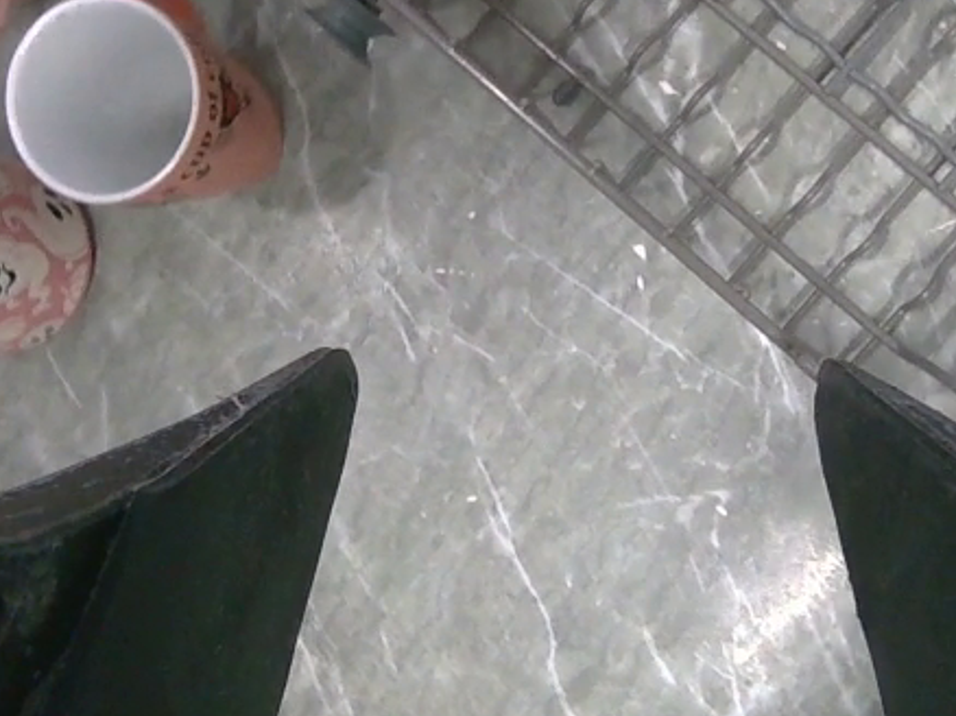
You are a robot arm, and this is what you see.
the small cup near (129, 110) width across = 7 cm
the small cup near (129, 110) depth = 34 cm
